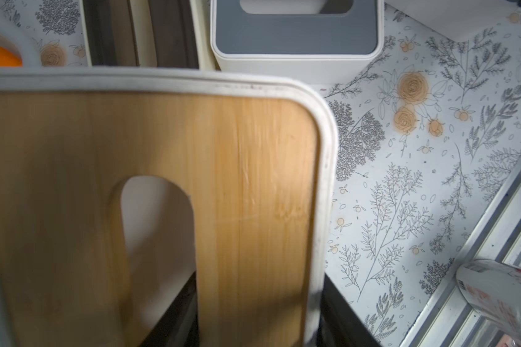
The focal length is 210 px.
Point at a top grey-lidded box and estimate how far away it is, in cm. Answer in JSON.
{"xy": [246, 33], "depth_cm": 21.8}
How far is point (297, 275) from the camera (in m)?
0.074
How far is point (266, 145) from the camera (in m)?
0.064
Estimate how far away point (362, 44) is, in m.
0.214
